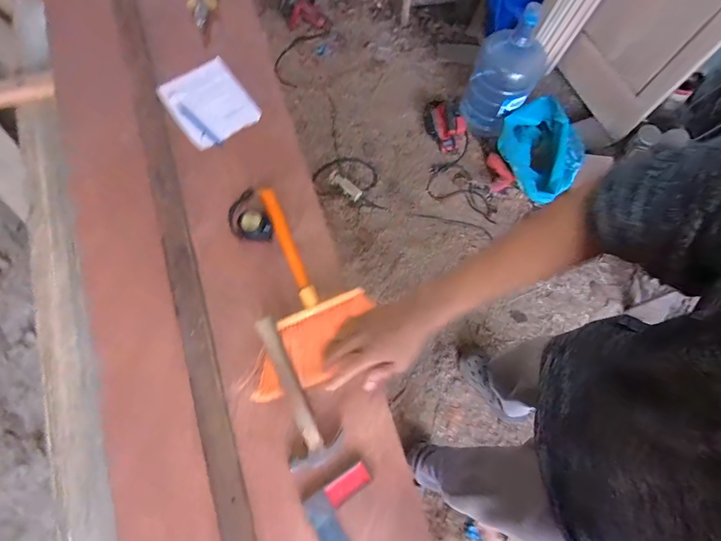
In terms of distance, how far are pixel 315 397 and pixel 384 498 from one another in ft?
0.67

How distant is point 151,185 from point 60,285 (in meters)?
0.28

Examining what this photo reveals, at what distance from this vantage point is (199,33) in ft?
2.98

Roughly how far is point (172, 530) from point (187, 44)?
991 millimetres

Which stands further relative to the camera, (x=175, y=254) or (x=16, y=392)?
(x=16, y=392)

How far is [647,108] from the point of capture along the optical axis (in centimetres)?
156.9

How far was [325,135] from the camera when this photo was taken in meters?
1.81

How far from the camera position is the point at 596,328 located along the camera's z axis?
2.065 ft

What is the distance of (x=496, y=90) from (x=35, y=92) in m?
1.52

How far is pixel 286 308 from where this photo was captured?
716 millimetres

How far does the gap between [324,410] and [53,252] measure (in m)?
0.66

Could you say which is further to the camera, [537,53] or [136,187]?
[537,53]

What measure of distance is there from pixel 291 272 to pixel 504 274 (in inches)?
15.87

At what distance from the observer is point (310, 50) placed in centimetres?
198.2

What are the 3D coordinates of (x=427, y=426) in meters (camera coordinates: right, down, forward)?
(0.242, 0.563, 1.371)

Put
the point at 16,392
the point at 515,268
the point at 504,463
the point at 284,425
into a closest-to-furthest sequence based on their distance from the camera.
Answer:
1. the point at 515,268
2. the point at 284,425
3. the point at 504,463
4. the point at 16,392

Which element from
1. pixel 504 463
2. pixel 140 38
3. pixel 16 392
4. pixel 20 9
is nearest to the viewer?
pixel 504 463

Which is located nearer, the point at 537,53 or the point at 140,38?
the point at 140,38

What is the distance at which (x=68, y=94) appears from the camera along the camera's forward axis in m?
0.85

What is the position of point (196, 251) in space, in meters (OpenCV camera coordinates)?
(-0.320, -0.037, 0.738)

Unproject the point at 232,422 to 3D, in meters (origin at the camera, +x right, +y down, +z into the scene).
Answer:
(-0.223, 0.265, 0.661)

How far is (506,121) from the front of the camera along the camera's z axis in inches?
62.63

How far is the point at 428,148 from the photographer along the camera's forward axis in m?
1.78
